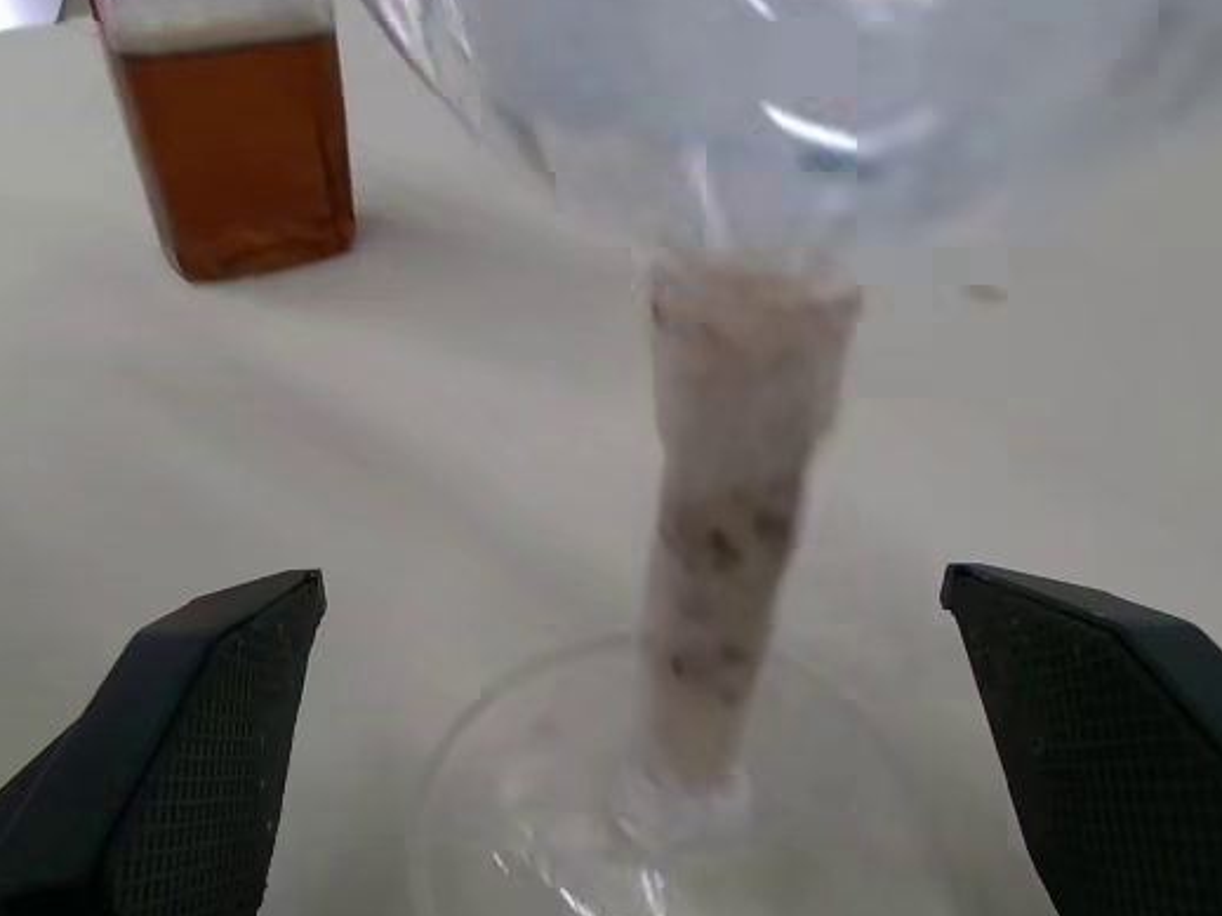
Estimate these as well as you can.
For a two-finger grasp, how wide is the drink at (238, 123) (centimetres)? Answer in a sentence. Answer: I'd estimate 5.5 centimetres.
what depth is the bottle at (217, 34) at
Use centimetres. Tell me briefly. Answer: Approximately 24.0 centimetres.
